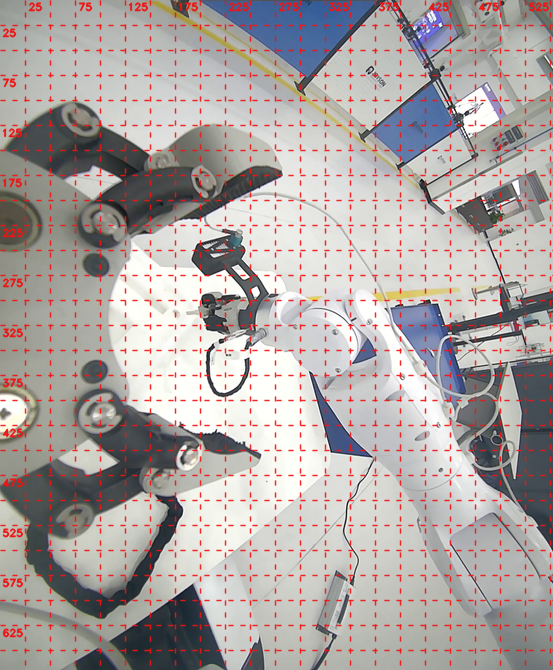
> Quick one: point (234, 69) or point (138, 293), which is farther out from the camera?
Point (234, 69)
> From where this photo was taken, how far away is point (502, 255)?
5.745 m
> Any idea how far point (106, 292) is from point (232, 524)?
0.595 m
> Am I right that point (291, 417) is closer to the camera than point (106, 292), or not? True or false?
False
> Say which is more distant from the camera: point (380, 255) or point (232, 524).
Point (380, 255)
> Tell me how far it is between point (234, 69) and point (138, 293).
2.548 m
